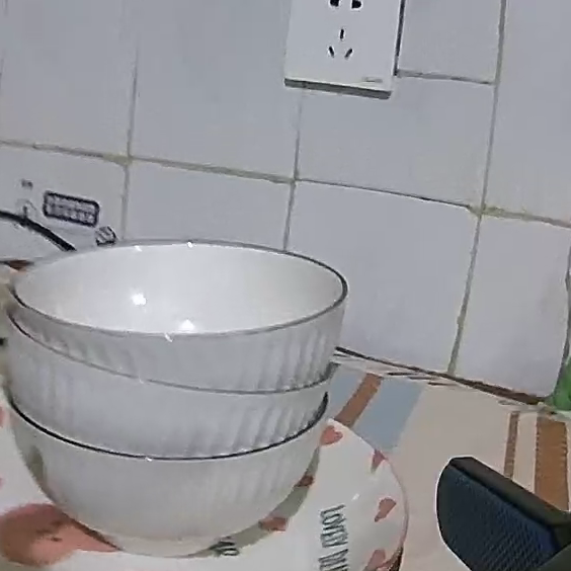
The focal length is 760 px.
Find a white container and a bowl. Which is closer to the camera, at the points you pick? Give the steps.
White container: at (83, 401), depth ≈ 22.7 cm
Bowl: at (116, 292), depth ≈ 30.9 cm
Depths: 22.7 < 30.9
Closer to the camera: white container
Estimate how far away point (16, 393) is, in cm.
25.4
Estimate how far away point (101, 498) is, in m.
0.242
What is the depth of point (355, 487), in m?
0.299
